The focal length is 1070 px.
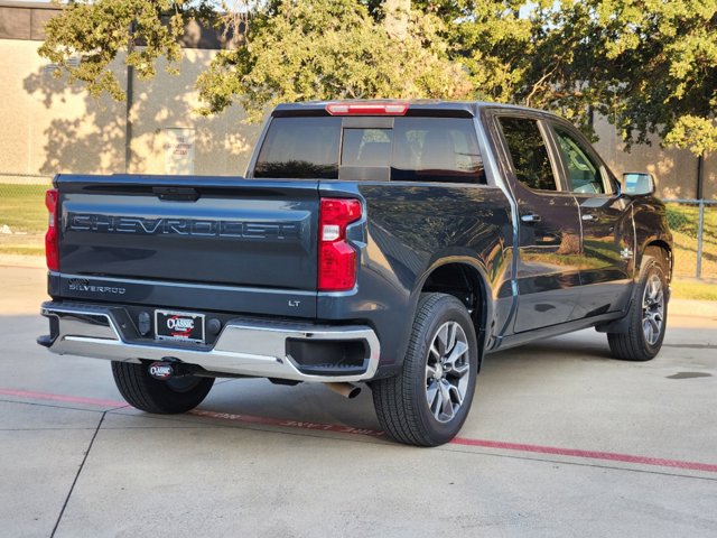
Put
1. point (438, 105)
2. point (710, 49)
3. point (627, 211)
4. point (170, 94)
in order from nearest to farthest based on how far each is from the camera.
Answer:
1. point (438, 105)
2. point (627, 211)
3. point (710, 49)
4. point (170, 94)

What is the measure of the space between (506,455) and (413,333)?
2.85 ft

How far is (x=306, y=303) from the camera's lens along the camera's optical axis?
5309mm

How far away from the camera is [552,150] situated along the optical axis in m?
7.70

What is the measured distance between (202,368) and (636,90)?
67.3 ft

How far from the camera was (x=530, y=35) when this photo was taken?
24562 millimetres

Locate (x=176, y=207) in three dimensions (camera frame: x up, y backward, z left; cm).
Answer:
(32, -562, 95)

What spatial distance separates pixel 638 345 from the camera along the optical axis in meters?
8.96

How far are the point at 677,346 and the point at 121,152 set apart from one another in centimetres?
3417

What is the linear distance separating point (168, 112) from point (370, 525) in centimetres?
3764

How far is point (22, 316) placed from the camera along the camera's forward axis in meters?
11.3

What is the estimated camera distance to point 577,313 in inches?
310

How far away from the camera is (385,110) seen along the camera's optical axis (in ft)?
23.9

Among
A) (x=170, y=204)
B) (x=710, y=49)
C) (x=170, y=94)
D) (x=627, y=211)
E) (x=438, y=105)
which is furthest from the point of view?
(x=170, y=94)

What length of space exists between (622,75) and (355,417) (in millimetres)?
19744

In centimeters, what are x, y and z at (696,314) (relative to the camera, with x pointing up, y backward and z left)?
(-57, -1338, -421)

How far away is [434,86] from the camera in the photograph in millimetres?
20766

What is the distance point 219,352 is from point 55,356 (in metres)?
3.85

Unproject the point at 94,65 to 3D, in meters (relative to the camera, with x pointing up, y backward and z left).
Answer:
(4.54, -23.97, 5.90)

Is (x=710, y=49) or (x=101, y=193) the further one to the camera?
(x=710, y=49)

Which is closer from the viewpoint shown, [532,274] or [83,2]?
[532,274]

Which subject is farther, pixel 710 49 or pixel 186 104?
pixel 186 104

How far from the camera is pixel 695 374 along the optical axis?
862 cm
